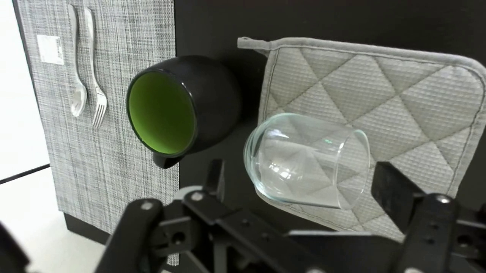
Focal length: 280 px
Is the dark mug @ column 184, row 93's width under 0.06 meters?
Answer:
No.
